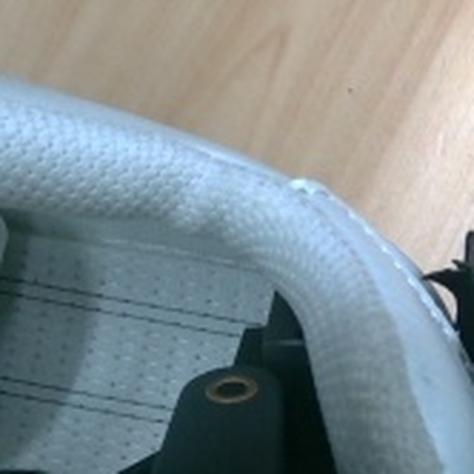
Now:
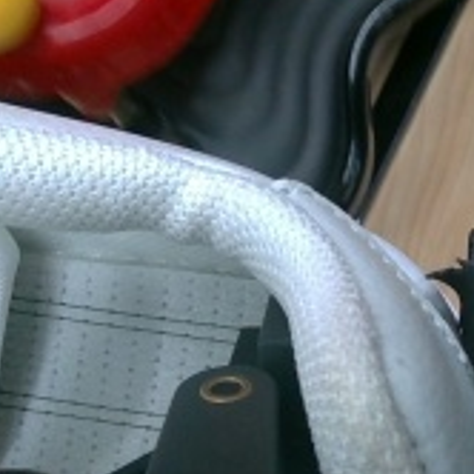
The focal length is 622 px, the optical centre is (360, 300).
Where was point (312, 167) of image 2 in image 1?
out of view
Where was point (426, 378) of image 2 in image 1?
moved
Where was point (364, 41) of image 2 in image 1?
out of view
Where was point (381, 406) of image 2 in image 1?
moved
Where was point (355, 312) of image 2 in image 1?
moved
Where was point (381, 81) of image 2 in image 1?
out of view
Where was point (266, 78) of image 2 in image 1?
out of view
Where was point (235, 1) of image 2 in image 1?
out of view
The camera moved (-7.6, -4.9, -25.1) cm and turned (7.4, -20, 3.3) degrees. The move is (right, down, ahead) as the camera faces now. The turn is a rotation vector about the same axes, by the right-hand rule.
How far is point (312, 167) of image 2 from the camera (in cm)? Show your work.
In image 1: out of view, so can't triangulate
Estimated depth ~ 36.0 cm
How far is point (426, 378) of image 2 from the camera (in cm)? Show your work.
In image 1: it moved, so can't triangulate
Estimated depth ~ 8.0 cm
